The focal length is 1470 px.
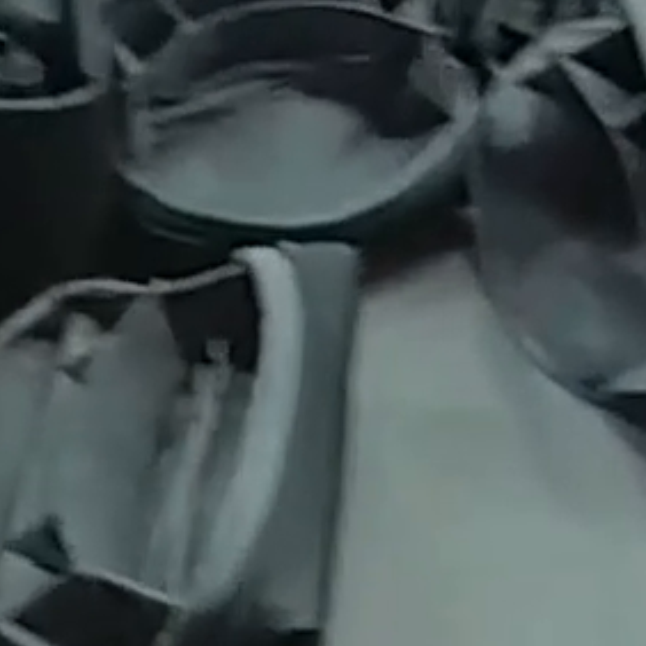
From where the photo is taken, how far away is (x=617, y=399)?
61.6 centimetres

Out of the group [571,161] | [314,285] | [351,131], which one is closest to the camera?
[314,285]

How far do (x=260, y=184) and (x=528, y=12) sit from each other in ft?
0.48

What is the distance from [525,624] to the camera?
0.56 meters

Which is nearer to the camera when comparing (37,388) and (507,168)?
(37,388)

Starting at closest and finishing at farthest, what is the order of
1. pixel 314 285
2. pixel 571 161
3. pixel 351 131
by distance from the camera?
pixel 314 285 → pixel 571 161 → pixel 351 131

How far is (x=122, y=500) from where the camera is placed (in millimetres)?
560

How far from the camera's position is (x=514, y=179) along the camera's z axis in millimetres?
642

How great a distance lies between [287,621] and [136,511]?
0.12m

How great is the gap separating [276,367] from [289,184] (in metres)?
0.18

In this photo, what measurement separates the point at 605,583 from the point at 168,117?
0.29 meters

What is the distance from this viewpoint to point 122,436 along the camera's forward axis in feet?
1.86

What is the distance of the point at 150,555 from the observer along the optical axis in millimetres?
530

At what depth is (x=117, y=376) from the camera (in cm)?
56.7

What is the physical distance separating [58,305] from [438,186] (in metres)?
0.18

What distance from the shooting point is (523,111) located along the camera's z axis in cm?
62.2

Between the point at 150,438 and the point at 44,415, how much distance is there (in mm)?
42

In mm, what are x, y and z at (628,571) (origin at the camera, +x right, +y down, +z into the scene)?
(119, 97, 585)

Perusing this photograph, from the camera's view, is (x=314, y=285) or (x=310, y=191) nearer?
(x=314, y=285)

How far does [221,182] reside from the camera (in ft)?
2.20

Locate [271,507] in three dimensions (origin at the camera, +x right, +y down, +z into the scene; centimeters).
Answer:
(-1.6, 5.9, 46.9)

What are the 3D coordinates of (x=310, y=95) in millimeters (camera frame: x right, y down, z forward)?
(-6, -108, 709)

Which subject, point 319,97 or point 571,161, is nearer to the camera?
point 571,161
